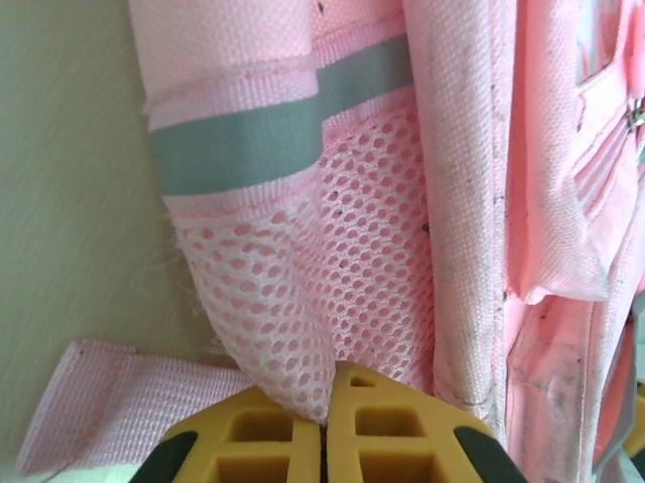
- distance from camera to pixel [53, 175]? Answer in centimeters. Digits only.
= 7.7
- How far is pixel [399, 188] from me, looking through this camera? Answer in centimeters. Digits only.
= 8.9
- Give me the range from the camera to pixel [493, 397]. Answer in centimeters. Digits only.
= 9.6
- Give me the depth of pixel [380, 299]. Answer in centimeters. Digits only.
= 9.6
